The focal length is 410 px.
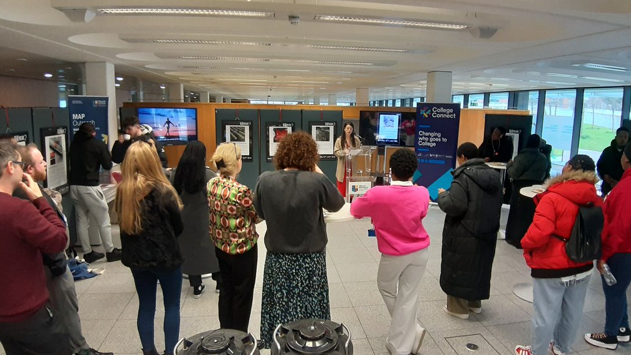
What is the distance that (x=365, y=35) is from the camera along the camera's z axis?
4.79 metres

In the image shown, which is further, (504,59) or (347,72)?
(347,72)

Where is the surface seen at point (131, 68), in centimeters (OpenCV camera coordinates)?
(-390, -231, 902)

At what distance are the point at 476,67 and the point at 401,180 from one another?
18.7 ft

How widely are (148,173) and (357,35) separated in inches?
123

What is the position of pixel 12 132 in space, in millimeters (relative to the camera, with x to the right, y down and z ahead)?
(-3123, -461, 4394)

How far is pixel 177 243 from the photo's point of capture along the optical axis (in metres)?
2.70

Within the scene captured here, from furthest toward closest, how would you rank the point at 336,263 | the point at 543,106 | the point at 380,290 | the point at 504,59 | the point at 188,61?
the point at 543,106, the point at 188,61, the point at 504,59, the point at 336,263, the point at 380,290

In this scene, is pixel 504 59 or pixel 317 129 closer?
pixel 504 59

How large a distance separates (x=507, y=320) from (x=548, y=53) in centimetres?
375

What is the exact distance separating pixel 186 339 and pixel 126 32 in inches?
166

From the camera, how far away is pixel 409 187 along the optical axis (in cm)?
292

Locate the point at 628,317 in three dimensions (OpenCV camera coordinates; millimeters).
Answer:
(2901, 1294, 3689)

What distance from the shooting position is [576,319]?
2983mm

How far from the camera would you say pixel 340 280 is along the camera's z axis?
4595mm

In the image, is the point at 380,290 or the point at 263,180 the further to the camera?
the point at 380,290

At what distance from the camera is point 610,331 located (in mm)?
3261

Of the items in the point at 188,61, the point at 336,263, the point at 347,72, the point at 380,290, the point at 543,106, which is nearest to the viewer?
the point at 380,290

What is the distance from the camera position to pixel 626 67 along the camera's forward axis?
6.69 m

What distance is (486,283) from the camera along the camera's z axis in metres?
3.59

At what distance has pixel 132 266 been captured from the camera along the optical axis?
8.58 feet

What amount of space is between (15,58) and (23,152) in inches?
246

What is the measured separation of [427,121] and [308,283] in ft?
20.3
